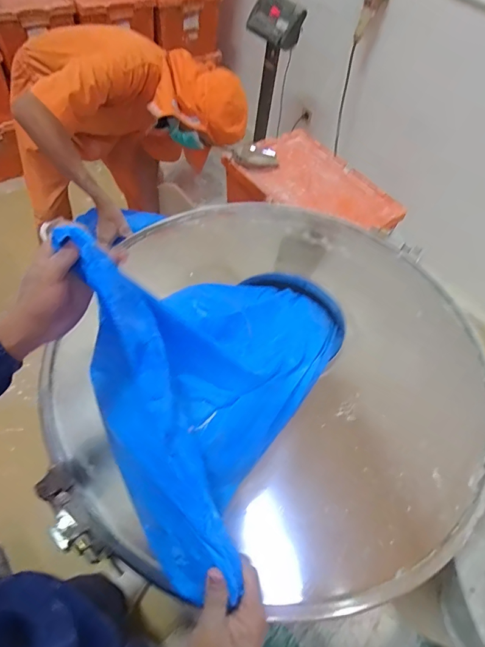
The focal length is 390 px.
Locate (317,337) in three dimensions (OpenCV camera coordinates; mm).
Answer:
(123, 22, 643)

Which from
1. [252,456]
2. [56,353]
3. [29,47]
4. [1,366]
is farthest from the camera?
[29,47]

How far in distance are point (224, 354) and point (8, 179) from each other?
2530 mm

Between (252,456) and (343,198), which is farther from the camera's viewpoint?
(343,198)

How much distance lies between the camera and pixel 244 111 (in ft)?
3.611

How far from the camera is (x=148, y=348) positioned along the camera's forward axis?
425mm

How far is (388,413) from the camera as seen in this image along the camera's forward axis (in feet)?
1.960

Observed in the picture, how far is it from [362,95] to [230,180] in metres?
1.187

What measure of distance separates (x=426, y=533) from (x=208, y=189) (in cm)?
222.5

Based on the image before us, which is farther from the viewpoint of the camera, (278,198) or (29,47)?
(278,198)

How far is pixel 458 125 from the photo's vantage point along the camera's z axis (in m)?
2.279

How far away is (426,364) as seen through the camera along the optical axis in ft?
2.193

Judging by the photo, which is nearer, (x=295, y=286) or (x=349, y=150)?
(x=295, y=286)

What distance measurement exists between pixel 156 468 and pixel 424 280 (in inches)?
26.66

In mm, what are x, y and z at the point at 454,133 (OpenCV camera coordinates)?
(1241, -1113, 2306)

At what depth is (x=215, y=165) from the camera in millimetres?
2340

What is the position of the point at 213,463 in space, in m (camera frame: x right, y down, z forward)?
(-0.036, 0.175, 0.492)

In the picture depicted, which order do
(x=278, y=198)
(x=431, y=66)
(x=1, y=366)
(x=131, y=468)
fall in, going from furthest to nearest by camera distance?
(x=431, y=66), (x=278, y=198), (x=131, y=468), (x=1, y=366)

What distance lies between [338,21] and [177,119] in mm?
1453

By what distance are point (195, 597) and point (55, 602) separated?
5.07 inches

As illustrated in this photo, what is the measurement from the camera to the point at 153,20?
7.639 ft

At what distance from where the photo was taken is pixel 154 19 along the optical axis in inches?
91.51

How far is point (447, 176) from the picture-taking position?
7.883 feet
